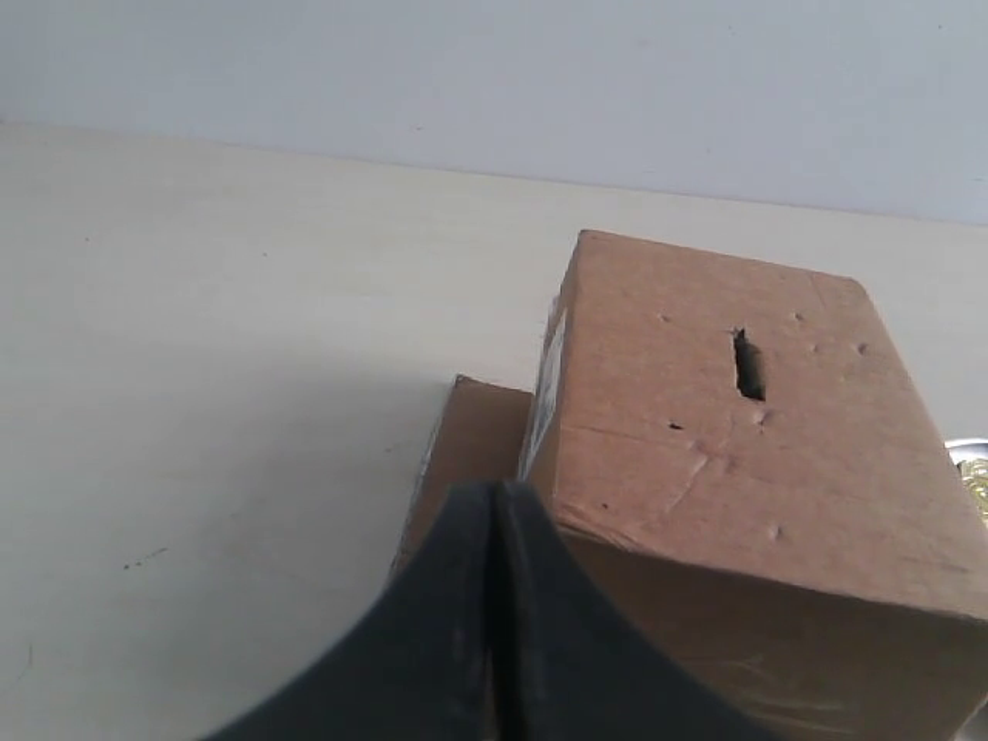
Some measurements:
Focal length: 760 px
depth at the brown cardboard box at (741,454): 9.7 inches
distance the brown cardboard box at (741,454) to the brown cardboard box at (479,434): 6.7 inches
